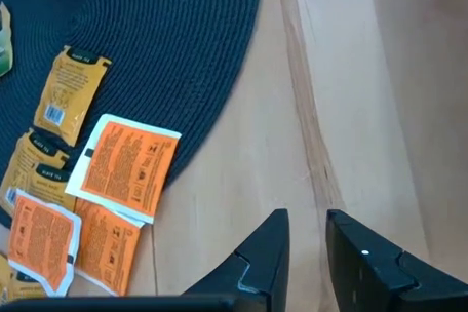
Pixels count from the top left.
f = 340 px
Input: What side-to-side motion aligns the claw with the yellow tea packet @ (x=47, y=182)? Use m. Tell me briefly.
Output: Around 0.199m left.
Input: how far forward along the tool axis is the yellow tea packet @ (x=47, y=182) relative to the finger tips
Use m. Tell me briefly.
Output: Something like 0.151m.
